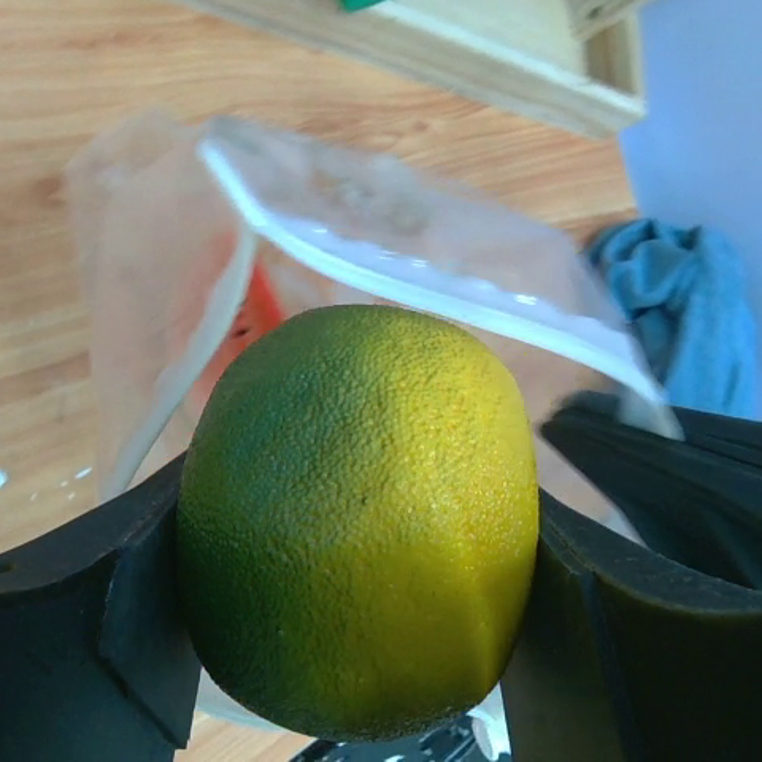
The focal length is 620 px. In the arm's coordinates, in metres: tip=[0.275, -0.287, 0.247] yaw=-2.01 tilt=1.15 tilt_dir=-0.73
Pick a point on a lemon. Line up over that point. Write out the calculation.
Lemon: at (357, 515)
Going straight down, the gripper lands at: (128, 483)
Gap right in the picture ≈ -0.035 m, after correcting for the viewing angle (in raw pixels, the point is right of the landing spot)
Gap up in the picture ≈ -0.012 m
Picture right, in the arm's axes = (cos(yaw), sin(yaw)) = (cos(-2.01), sin(-2.01)) = (-0.425, -0.905)
Picture up, in the arm's axes = (-sin(yaw), cos(yaw)) = (0.905, -0.425)
Move = gap right × picture right + gap up × picture up = -0.035 × (-0.425, -0.905) + (-0.012) × (0.905, -0.425) = (0.004, 0.037) m
Goal = tip + move = (0.275, -0.287) + (0.004, 0.037) = (0.279, -0.250) m
Distance to move = √(0.004² + 0.037²) = 0.037 m
Lined up before moving (within 0.02 m)? 0.037 ≥ 0.02, so no
